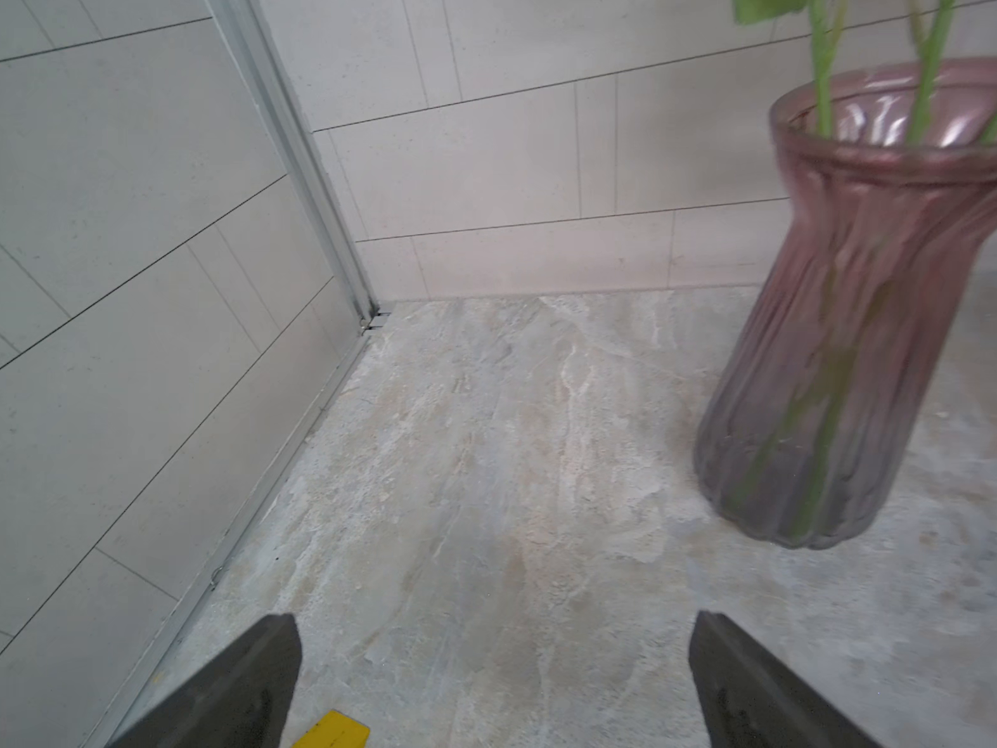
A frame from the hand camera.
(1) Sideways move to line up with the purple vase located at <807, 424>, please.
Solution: 0.157 m right
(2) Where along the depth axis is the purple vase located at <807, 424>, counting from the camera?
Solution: 0.216 m
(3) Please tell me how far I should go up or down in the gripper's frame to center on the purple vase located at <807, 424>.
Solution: 0.028 m down
